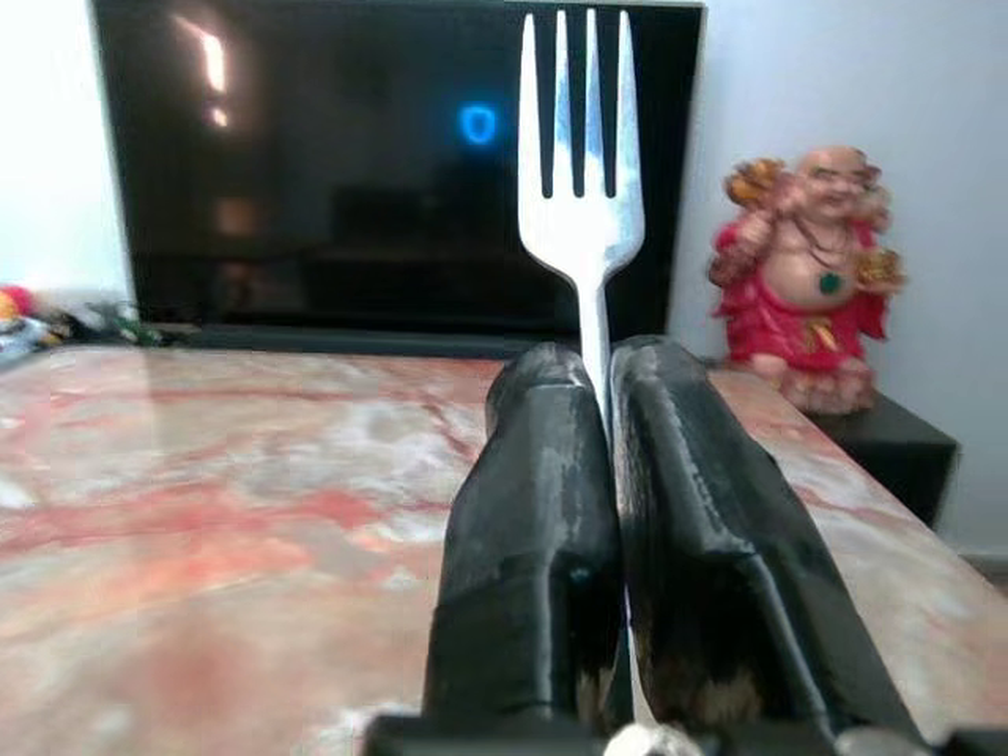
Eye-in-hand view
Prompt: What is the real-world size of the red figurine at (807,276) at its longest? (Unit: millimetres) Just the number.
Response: 443

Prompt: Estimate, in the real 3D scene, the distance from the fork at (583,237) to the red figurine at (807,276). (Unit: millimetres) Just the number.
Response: 1097

